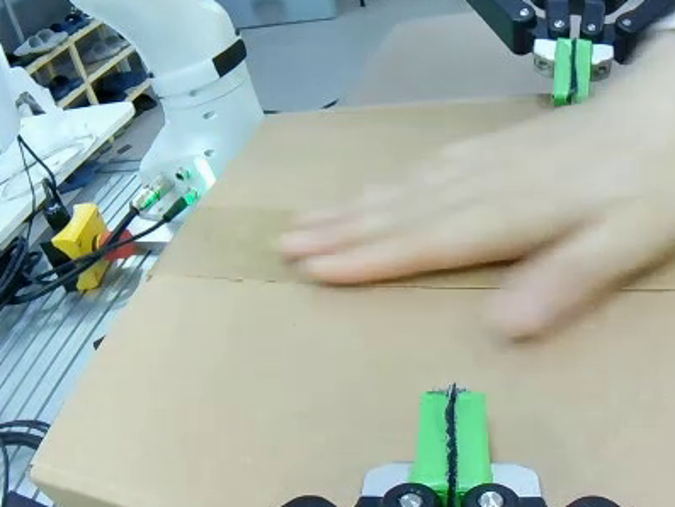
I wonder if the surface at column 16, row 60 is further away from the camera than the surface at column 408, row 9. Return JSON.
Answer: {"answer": false}
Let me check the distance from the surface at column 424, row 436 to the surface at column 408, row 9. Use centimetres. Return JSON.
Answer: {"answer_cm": 366.0}
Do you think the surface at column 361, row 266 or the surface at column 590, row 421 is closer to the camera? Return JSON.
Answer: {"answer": "surface at column 590, row 421"}
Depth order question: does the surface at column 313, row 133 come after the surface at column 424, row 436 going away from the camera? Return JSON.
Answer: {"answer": true}
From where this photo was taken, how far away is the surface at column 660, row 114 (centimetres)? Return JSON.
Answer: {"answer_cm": 19.1}
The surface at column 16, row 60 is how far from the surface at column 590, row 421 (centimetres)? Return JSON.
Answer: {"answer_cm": 310.1}
